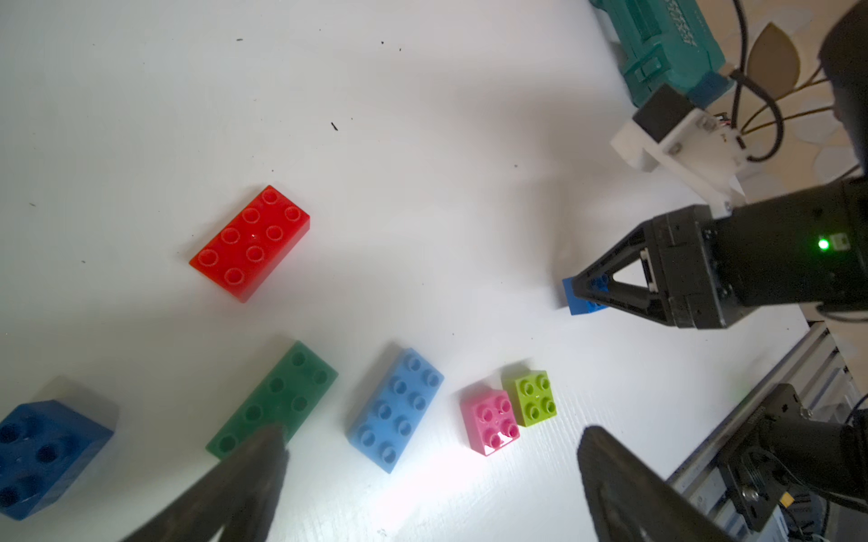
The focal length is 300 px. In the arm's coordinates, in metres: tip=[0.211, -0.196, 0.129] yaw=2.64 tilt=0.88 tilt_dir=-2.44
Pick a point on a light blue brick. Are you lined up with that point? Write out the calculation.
Light blue brick: at (397, 408)
Going straight down, the gripper lands at: (365, 414)
Gap right in the image ≈ 0.019 m
Gap up in the image ≈ 0.003 m
Image right, in the arm's axes = (cos(yaw), sin(yaw)) = (cos(2.64), sin(2.64)) = (-0.877, 0.481)
Image up, in the arm's axes = (-sin(yaw), cos(yaw)) = (-0.481, -0.877)
Move = gap right × image right + gap up × image up = 0.019 × (-0.877, 0.481) + 0.003 × (-0.481, -0.877) = (-0.018, 0.007) m
Target = tip + move = (0.211, -0.196) + (-0.018, 0.007) = (0.193, -0.189) m
Length of the move = √((-0.018)² + 0.007²) = 0.019 m
Lined up (within 0.02 m)? 0.019 < 0.02, so yes
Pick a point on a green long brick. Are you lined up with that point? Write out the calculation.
Green long brick: at (274, 398)
Going straight down, the gripper lands at: (365, 414)
Gap right in the image ≈ -0.051 m
Gap up in the image ≈ 0.010 m
Image right, in the arm's axes = (cos(yaw), sin(yaw)) = (cos(2.64), sin(2.64)) = (-0.877, 0.481)
Image up, in the arm's axes = (-sin(yaw), cos(yaw)) = (-0.481, -0.877)
Move = gap right × image right + gap up × image up = -0.051 × (-0.877, 0.481) + 0.010 × (-0.481, -0.877) = (0.040, -0.033) m
Target = tip + move = (0.211, -0.196) + (0.040, -0.033) = (0.251, -0.229) m
Length of the move = √(0.040² + (-0.033)²) = 0.052 m
Lined up (within 0.02 m)? 0.052 ≥ 0.02, so no
